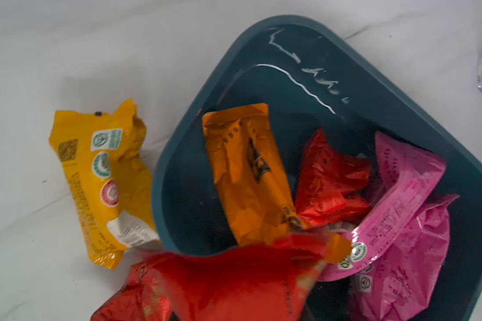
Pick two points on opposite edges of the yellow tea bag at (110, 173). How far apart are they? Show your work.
Actual span ≈ 8.0 cm
Endpoints: (90, 114), (135, 245)
Span in the image = √((135 - 90)² + (245 - 114)²) = 139 px
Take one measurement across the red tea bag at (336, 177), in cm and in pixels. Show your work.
Actual span ≈ 5.4 cm
Endpoints: (298, 177), (368, 178)
Span in the image = √((368 - 298)² + (178 - 177)²) = 70 px
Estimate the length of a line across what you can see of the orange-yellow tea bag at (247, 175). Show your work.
Actual span ≈ 4.4 cm
Endpoints: (216, 185), (282, 165)
Span in the image = √((282 - 216)² + (185 - 165)²) = 69 px
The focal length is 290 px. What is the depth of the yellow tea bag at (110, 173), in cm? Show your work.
Distance = focal length × actual span / span in the image = 290 × 8.0 / 139 = 16.7 cm
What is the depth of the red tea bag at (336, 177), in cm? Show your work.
Distance = focal length × actual span / span in the image = 290 × 5.4 / 70 = 22.4 cm
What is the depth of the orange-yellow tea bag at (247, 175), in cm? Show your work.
Distance = focal length × actual span / span in the image = 290 × 4.4 / 69 = 18.5 cm
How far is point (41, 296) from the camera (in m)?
0.20
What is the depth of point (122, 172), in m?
0.19
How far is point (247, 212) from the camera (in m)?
0.18
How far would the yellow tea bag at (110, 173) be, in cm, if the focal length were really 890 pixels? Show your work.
Distance = focal length × actual span / span in the image = 890 × 8.0 / 139 = 51.2 cm
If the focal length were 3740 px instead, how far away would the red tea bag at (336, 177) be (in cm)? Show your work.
Distance = focal length × actual span / span in the image = 3740 × 5.4 / 70 = 288.5 cm
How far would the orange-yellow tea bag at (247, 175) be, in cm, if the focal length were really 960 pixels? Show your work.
Distance = focal length × actual span / span in the image = 960 × 4.4 / 69 = 61.2 cm
